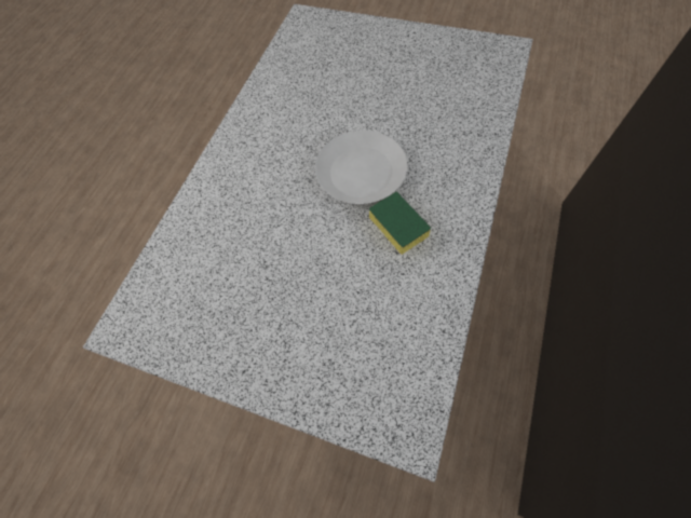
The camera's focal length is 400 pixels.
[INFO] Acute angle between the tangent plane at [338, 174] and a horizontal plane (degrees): 0°
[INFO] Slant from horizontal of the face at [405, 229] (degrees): 0°
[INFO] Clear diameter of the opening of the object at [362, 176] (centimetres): 20.3 cm
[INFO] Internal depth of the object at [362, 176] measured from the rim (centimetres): 2.2 cm
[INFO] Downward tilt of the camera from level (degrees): 64°
